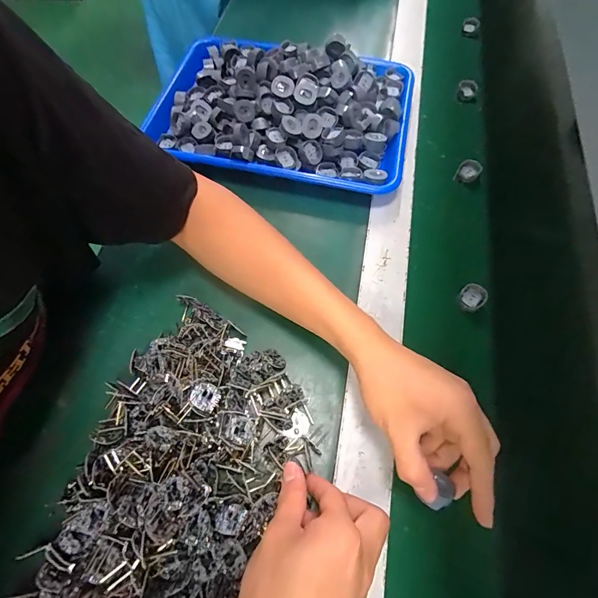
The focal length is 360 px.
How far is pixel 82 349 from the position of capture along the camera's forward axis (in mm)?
358

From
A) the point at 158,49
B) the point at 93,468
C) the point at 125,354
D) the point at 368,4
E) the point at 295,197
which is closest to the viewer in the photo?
the point at 93,468

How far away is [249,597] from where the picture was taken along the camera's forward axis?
20.0 centimetres

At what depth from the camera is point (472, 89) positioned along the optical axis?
54.9cm

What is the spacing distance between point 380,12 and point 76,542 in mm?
876

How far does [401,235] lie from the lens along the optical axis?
418mm

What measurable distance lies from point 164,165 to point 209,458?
0.816 ft

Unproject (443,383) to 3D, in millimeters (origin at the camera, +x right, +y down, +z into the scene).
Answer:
(105, 61, 261)

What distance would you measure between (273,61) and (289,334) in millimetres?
388

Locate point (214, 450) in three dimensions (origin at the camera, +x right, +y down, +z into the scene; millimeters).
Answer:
(-71, 127, 299)

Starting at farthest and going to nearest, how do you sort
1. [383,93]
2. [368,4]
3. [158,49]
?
[158,49] → [368,4] → [383,93]

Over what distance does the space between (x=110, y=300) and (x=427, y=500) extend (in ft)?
1.13

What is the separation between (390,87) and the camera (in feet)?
1.67

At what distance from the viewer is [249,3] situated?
2.336 ft

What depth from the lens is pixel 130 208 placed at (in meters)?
0.29

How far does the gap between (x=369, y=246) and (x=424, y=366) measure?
6.98 inches

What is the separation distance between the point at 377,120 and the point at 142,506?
49.5cm

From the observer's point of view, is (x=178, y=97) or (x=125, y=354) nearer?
(x=125, y=354)

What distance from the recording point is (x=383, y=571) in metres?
0.28

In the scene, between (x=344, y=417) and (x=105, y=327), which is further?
(x=105, y=327)

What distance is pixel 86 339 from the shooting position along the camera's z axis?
1.186 ft

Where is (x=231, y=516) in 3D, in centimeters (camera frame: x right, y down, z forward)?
(-5.2, 16.9, 27.8)

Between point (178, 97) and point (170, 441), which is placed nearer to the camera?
point (170, 441)
